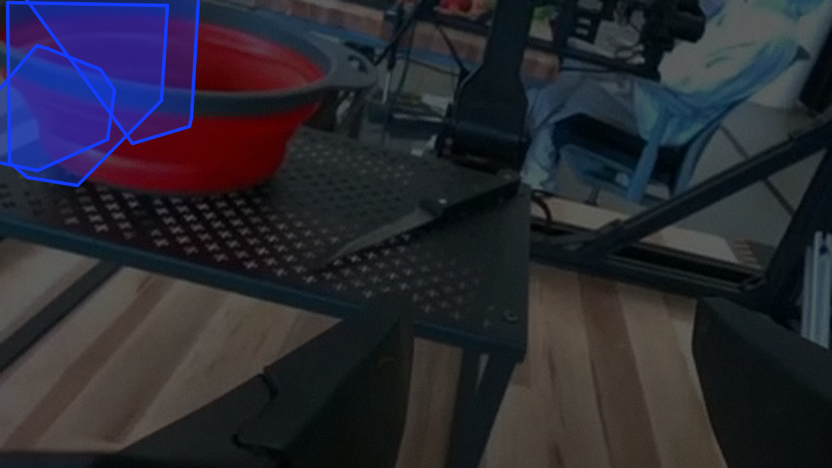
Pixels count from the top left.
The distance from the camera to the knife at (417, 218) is 0.42 m.
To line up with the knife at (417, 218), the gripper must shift left.
